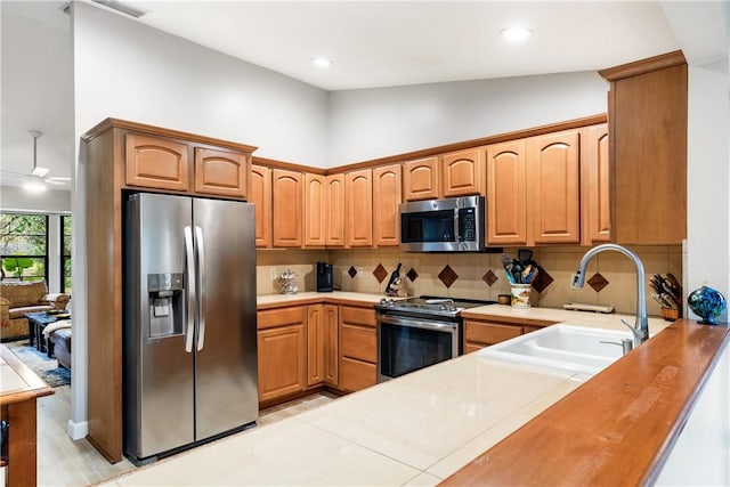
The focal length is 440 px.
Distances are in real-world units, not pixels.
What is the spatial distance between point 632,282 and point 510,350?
166 cm

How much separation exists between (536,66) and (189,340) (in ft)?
9.95

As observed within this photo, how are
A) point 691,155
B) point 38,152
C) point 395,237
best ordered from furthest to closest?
point 38,152 → point 395,237 → point 691,155

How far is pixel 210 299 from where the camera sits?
2.92m

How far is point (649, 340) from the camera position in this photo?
1.57 meters

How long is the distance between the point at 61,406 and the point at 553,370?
4065mm

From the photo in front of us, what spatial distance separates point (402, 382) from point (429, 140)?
9.83 ft

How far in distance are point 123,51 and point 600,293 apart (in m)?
3.82

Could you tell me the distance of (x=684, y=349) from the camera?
1419mm

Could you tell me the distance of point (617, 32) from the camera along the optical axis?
247 centimetres

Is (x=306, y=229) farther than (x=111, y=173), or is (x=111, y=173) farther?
(x=306, y=229)

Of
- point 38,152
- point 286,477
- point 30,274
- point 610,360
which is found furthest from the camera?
point 30,274

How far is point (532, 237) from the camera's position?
3.13 m

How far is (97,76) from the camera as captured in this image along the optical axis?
3053 mm

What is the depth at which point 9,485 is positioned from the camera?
1.50 meters

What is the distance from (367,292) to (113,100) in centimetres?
272

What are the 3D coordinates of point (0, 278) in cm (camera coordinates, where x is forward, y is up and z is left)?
(730, -59, 604)

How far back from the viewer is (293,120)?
14.5ft

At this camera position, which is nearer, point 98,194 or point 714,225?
point 714,225

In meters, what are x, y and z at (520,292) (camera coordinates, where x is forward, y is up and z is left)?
(3.23, -0.36, -1.14)

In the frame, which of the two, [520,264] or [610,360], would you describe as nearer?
[610,360]

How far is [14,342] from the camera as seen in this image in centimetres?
675

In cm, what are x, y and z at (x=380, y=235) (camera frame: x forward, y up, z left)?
(401, 7, -14)
